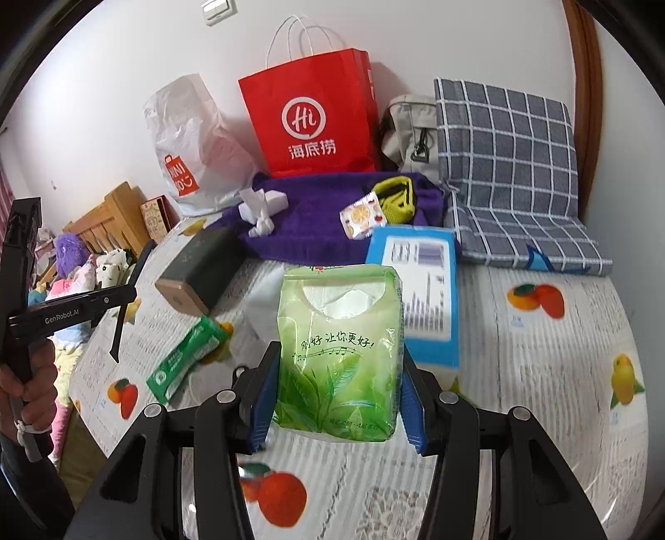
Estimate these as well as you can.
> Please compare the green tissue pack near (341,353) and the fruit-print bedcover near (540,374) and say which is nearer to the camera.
The green tissue pack.
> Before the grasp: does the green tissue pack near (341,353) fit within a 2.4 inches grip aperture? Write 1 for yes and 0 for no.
1
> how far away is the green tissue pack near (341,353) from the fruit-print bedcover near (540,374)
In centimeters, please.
Approximately 21.9 centimeters.
